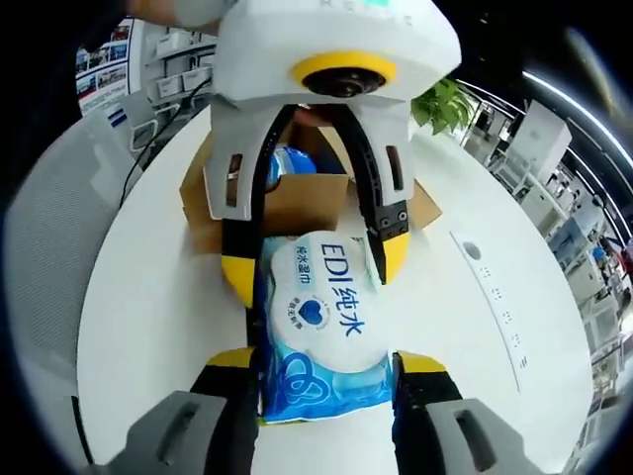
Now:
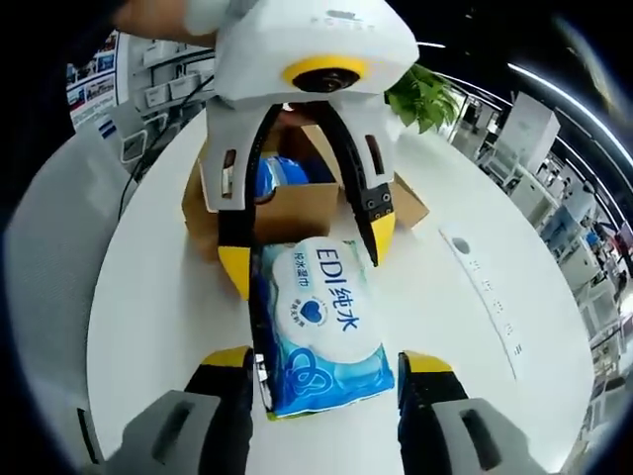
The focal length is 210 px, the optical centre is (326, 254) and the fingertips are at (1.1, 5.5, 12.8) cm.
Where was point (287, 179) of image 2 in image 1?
[295, 168]
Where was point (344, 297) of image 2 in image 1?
[349, 298]
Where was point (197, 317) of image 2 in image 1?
[195, 313]
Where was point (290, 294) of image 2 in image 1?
[288, 291]
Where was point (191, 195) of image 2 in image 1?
[191, 184]
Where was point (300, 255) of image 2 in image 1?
[302, 249]
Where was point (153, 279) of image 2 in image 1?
[150, 270]
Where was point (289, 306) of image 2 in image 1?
[286, 304]
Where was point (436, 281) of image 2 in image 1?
[446, 286]
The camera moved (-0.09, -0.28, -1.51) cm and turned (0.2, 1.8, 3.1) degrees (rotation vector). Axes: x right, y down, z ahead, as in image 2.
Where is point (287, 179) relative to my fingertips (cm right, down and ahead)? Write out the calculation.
Match in image 1: (295, 168)
Lens distortion: small
With the camera's turn undone = (295, 168) rotated by (-0.2, -1.8, -3.1) degrees = (284, 170)
Shift in y = 170 - 179 = -9 px, too small to triangulate
Estimated depth ≈ 24.1 cm
Right of the camera ≈ -4.7 cm
Down from the camera ≈ -9.2 cm
From the fingertips = (right, down, depth) - fingertips = (-4.7, -9.2, 24.1) - (1.1, 5.5, 12.8) = (-5.8, -14.7, 11.3) cm
Between the fingers? no
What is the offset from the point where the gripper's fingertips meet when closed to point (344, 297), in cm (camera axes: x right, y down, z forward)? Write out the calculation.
Match in image 1: (349, 298)
Lens distortion: small
With the camera's turn undone = (349, 298) rotated by (-0.2, -1.8, -3.1) degrees = (345, 297)
Shift in x = 345 - 344 = 1 px, too small to triangulate
Estimated depth ≈ 14.7 cm
Right of the camera = (x - centre x) * depth / focal length = (344 - 326) * 14.7 / 210 = 1.3 cm
Down from the camera = (y - centre y) * depth / focal length = (297 - 254) * 14.7 / 210 = 3.0 cm
From the fingertips = (right, down, depth) - fingertips = (1.3, 3.0, 14.7) - (1.1, 5.5, 12.8) = (0.2, -2.5, 1.9) cm
Between the fingers? no
